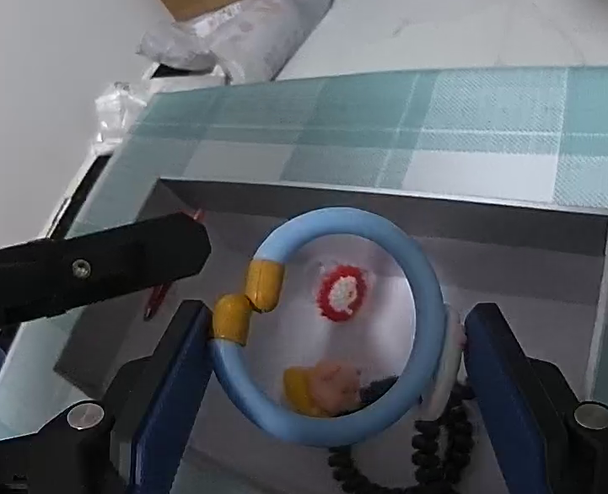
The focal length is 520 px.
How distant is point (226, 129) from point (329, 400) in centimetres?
20.5

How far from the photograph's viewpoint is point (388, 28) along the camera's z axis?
96.8cm

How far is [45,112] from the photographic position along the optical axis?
0.982m

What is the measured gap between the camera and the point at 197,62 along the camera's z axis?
1.067 metres

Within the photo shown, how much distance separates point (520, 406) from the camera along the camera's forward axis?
3.12 inches

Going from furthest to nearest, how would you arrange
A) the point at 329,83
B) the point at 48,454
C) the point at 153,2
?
the point at 153,2 → the point at 329,83 → the point at 48,454

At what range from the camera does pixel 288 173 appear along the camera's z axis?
0.275m

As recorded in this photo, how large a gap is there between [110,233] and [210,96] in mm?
237

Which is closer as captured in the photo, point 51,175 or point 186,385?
point 186,385

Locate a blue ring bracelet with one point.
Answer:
(418, 281)

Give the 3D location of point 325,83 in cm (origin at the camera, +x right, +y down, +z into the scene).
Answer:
(1.2, -9.7, 29.9)

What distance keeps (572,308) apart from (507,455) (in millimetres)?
106

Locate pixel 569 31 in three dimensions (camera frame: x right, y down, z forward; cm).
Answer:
(45.8, -36.3, 75.6)

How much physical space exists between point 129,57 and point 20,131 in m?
0.319

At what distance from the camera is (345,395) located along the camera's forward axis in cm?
17.0

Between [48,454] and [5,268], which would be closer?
[48,454]

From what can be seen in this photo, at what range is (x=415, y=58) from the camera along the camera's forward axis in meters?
0.894

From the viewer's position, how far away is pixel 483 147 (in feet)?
0.741

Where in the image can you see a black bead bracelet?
[418,471]
